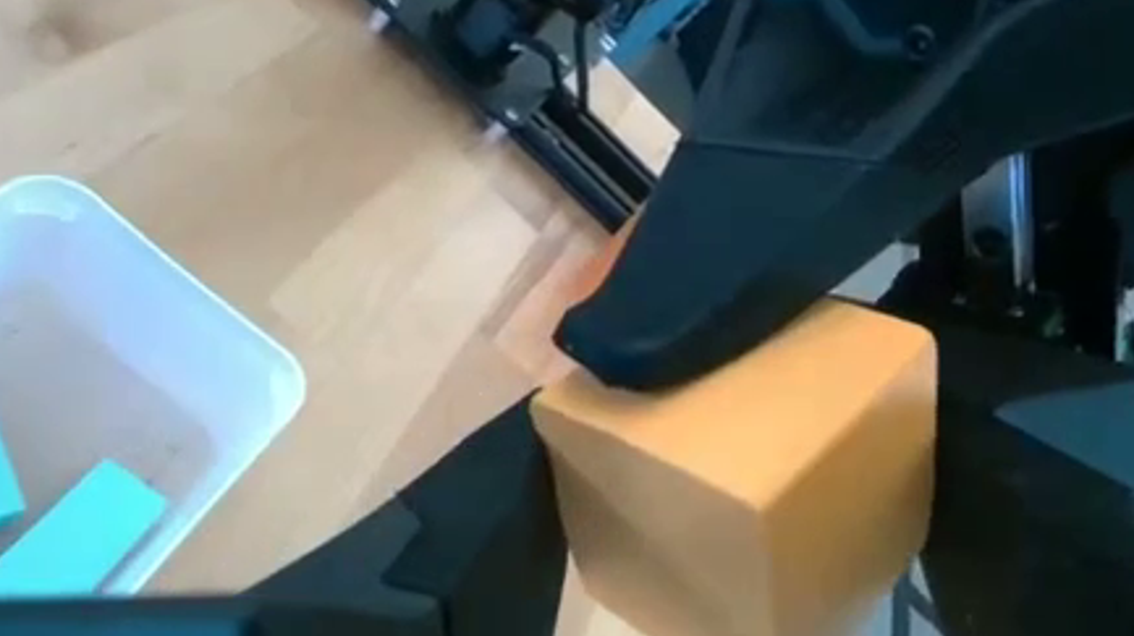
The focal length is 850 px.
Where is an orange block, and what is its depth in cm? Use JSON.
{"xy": [742, 480], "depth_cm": 7.9}
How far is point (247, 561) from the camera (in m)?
0.355
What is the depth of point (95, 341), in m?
0.352
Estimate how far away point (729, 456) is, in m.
0.081
